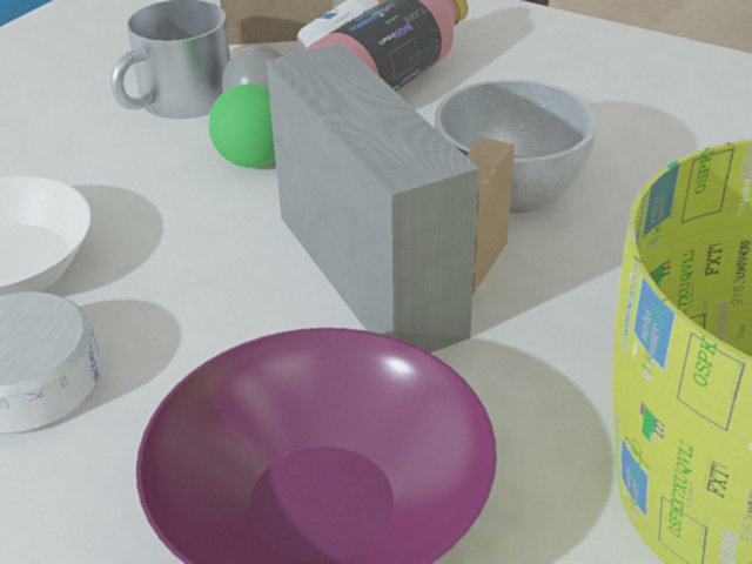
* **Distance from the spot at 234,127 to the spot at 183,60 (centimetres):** 10
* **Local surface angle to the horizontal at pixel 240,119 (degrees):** 51
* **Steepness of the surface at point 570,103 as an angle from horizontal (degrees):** 86
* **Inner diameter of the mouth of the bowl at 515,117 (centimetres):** 10
